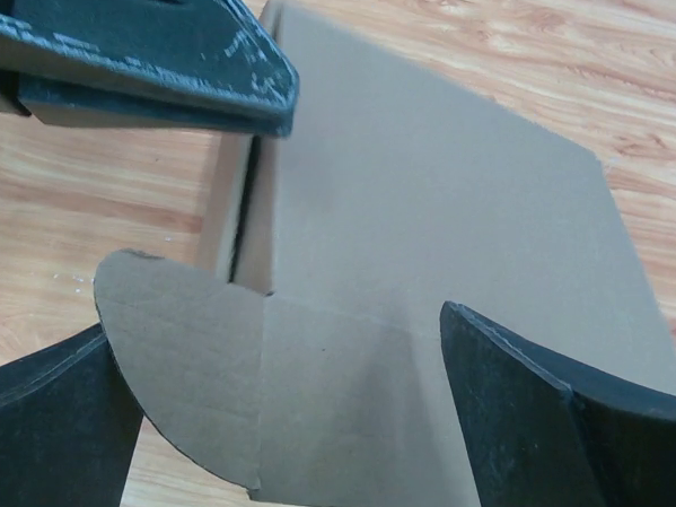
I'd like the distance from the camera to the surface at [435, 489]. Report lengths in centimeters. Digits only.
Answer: 14.1
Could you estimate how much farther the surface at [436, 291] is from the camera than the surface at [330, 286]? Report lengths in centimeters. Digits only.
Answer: 2.5
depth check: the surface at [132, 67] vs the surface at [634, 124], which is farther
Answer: surface at [634, 124]
